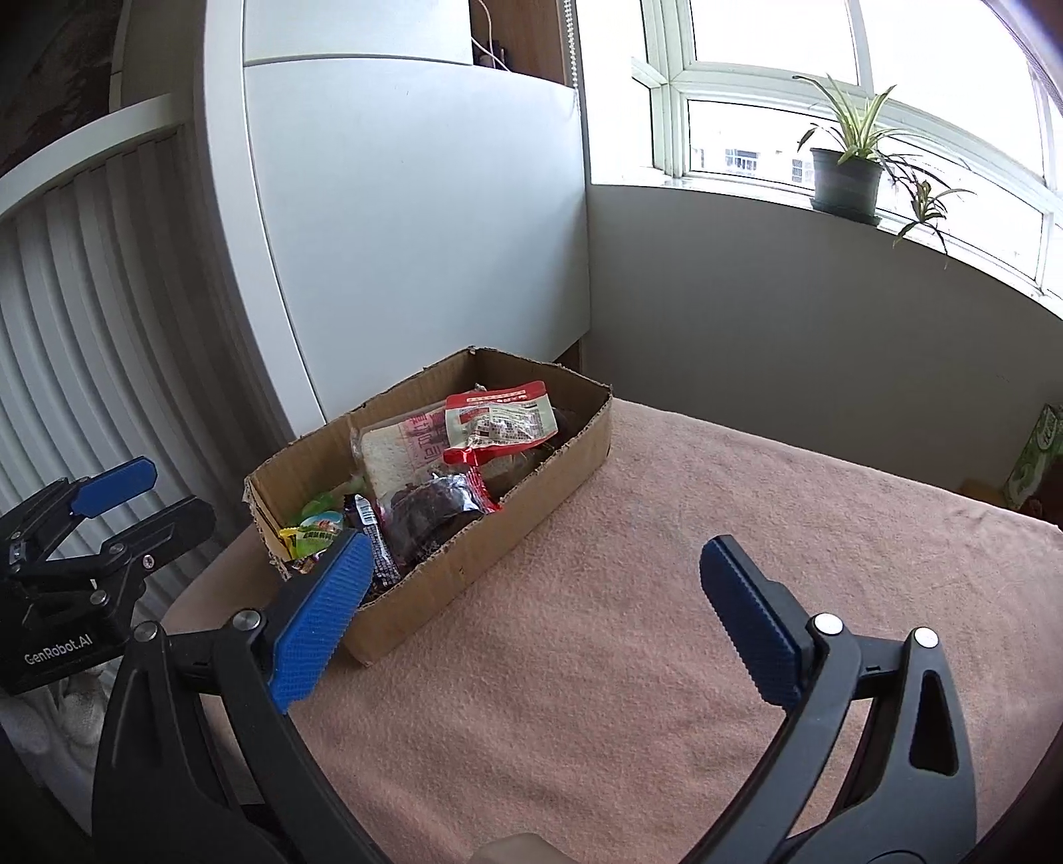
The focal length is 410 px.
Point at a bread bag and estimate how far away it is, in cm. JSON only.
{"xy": [406, 448], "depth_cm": 28.5}
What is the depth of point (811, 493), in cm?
27.7
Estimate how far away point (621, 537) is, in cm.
27.1
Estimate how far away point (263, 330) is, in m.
0.280
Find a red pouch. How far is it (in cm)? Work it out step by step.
Position in the image: (502, 419)
Opposite edges: (446, 433), (554, 416)
Apparent size = sqrt((554 - 446)^2 + (433 - 416)^2) = 109 px
Actual size ≈ 7.2 cm
Distance from the camera = focal length * actual size / apparent size = 410 * 7.2 / 109 = 27.1 cm
